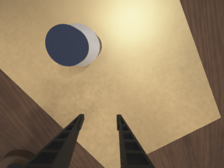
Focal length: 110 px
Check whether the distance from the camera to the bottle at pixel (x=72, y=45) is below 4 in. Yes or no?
Yes.
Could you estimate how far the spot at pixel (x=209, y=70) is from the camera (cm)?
About 23.0 cm.
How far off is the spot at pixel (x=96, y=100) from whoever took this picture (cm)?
About 24.0 cm.
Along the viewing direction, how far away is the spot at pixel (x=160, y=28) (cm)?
About 19.7 cm.
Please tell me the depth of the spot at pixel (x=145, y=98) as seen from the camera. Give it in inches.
About 9.6 in.
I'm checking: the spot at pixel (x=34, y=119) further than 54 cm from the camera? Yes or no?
No.
